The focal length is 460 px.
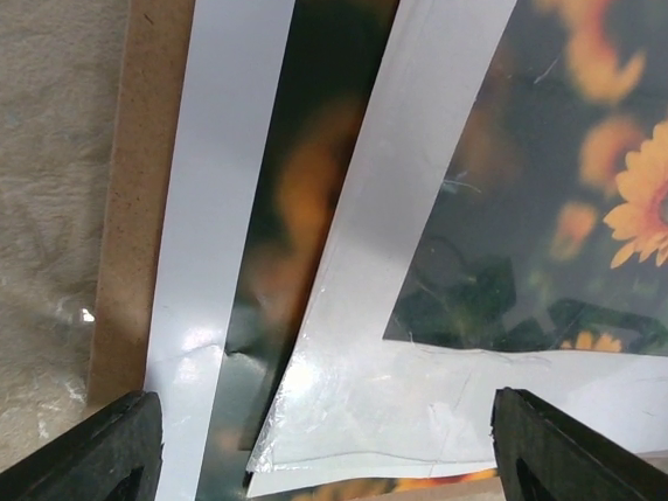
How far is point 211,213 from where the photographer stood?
0.09m

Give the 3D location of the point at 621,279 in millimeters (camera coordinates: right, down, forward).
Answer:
(97, 10, 155)

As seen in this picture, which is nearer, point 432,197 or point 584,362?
point 432,197

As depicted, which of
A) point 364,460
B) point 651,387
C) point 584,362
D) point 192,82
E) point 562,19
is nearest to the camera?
point 192,82

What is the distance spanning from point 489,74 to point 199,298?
8.3 cm

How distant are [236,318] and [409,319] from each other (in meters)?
0.05

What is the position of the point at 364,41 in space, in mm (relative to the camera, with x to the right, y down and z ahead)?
(6, -42, 91)

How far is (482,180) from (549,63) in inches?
1.23

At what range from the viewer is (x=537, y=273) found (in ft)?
0.45

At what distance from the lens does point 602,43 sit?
0.375ft

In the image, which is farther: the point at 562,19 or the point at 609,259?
the point at 609,259

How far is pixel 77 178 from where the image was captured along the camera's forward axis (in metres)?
0.08

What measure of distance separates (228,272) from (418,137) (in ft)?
0.17

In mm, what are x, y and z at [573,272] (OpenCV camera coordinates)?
(75, 7, 144)

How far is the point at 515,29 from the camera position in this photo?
0.10m

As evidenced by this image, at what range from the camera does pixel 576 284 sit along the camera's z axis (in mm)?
146

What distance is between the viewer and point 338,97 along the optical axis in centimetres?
9.3

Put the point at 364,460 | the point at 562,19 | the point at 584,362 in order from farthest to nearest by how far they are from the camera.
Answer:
the point at 584,362, the point at 364,460, the point at 562,19

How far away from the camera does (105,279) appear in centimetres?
8.9

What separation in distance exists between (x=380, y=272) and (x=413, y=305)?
16 mm

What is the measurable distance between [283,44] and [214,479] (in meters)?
0.11

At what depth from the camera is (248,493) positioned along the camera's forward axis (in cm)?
12.6

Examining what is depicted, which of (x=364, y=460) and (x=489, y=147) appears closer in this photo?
(x=489, y=147)
